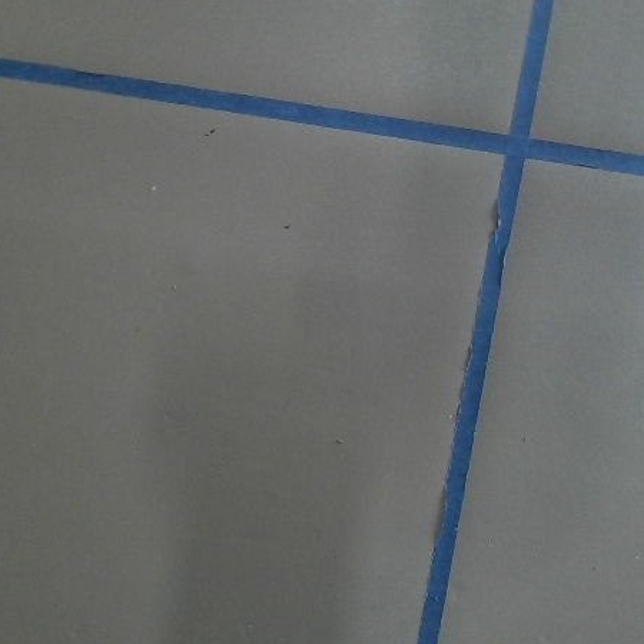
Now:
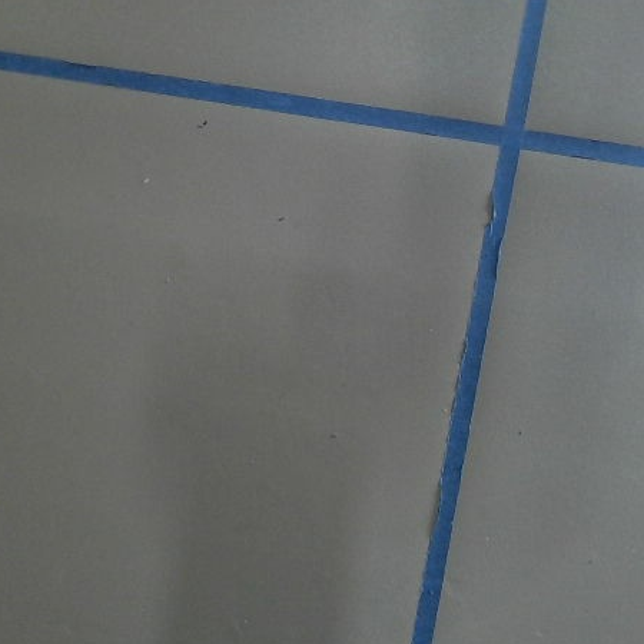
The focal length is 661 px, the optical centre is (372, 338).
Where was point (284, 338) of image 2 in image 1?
[290, 345]
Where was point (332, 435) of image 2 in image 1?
[338, 441]
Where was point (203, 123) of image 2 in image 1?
[211, 132]
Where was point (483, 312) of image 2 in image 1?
[487, 320]
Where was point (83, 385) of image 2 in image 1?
[91, 391]
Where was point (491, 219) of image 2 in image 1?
[496, 227]
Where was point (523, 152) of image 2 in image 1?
[527, 161]
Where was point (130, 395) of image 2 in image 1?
[137, 401]
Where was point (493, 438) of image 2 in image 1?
[497, 445]
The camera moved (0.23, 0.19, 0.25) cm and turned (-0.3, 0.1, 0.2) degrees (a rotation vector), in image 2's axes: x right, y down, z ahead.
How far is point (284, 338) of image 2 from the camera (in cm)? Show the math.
In image 1: (290, 345)
Lens distortion: small
With the camera's turn undone = (290, 345) rotated by (0.3, -0.1, -0.2) degrees = (289, 342)
Parallax in x = 289 - 284 = 5 px, too small to triangulate
Estimated depth ≈ 34.2 cm
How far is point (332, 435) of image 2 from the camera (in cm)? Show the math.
In image 1: (338, 441)
Lens distortion: small
With the camera's turn undone = (338, 441) rotated by (0.3, -0.1, -0.2) degrees = (337, 438)
Parallax in x = 337 - 332 = 5 px, too small to triangulate
Estimated depth ≈ 34.0 cm
